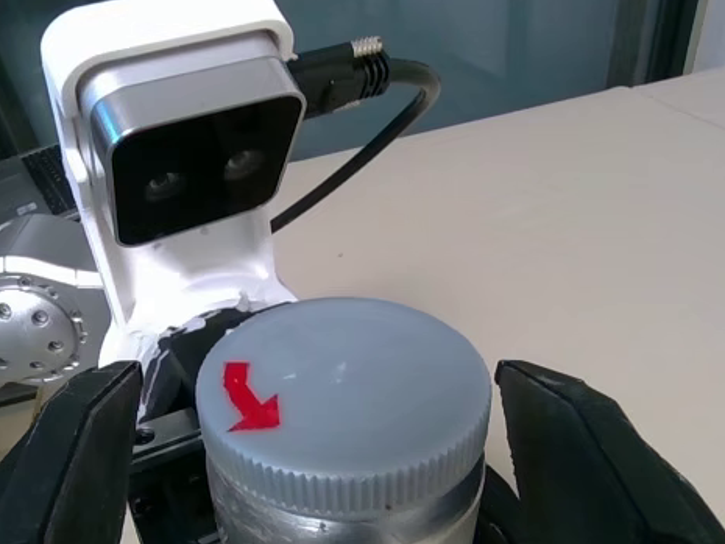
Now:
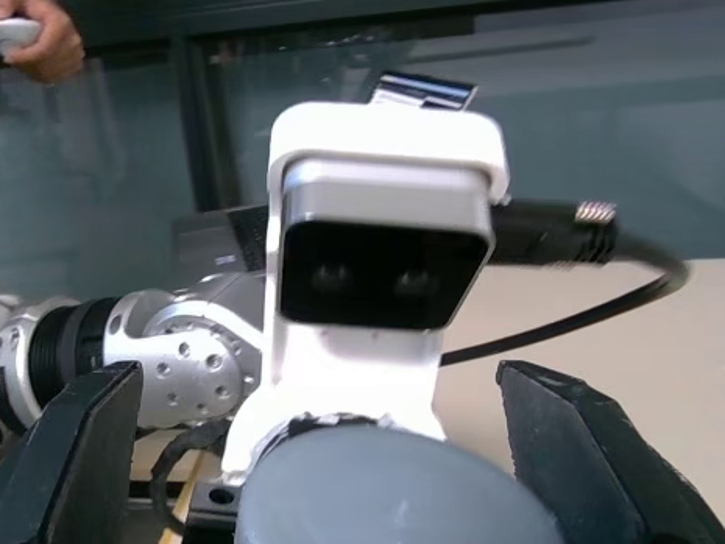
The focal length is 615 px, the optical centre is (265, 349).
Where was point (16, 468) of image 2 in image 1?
on the gripper
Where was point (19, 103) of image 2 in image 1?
out of view
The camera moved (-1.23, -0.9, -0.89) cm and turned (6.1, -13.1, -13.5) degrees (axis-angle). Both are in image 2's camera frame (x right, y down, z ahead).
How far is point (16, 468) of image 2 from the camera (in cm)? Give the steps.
Match in image 1: it moves with the camera, so can't triangulate
Estimated depth ≈ 8.8 cm
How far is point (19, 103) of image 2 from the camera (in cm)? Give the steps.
Match in image 1: out of view, so can't triangulate
Estimated depth ≈ 101.9 cm
